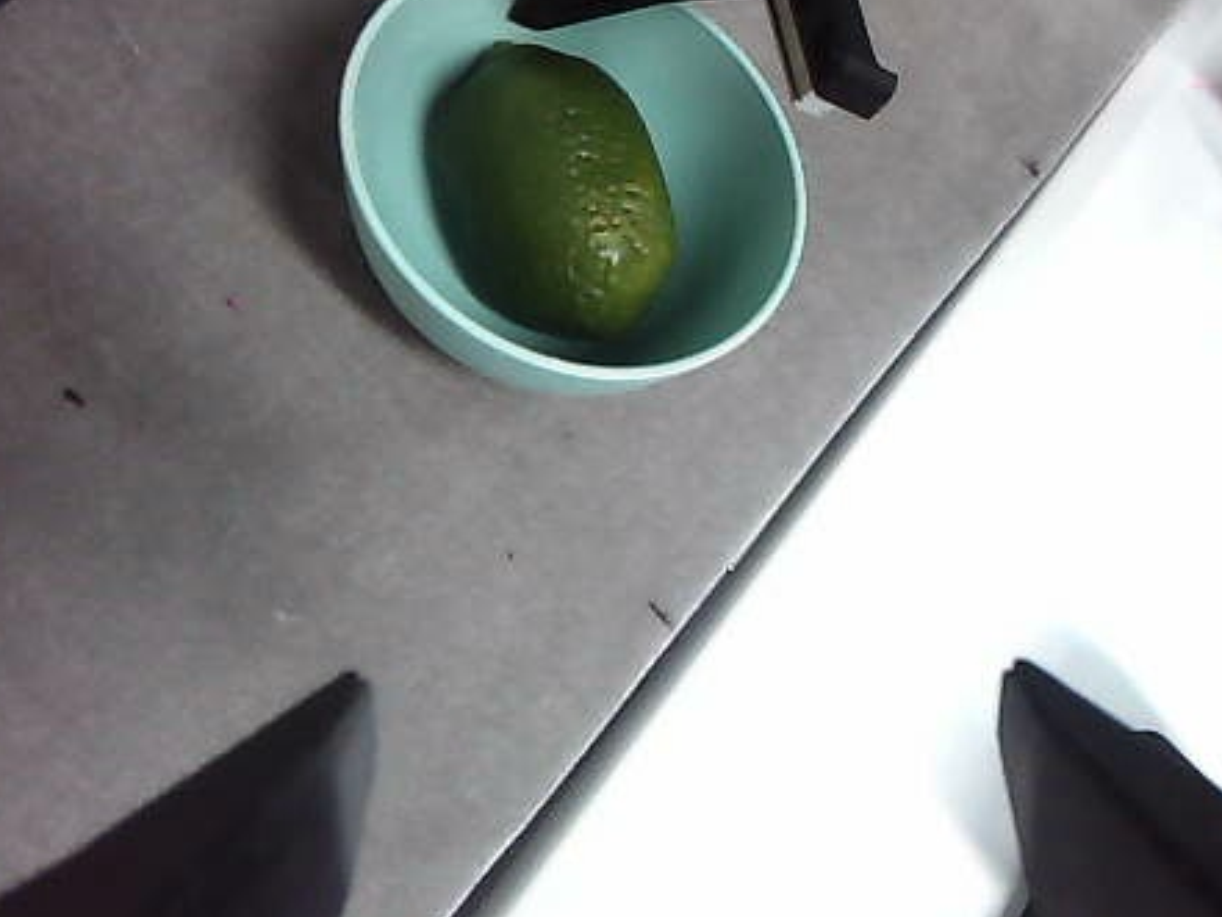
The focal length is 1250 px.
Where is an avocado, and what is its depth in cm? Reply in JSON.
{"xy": [555, 187], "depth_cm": 31.9}
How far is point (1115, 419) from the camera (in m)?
0.438
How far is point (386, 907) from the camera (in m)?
0.303
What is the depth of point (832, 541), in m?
0.380
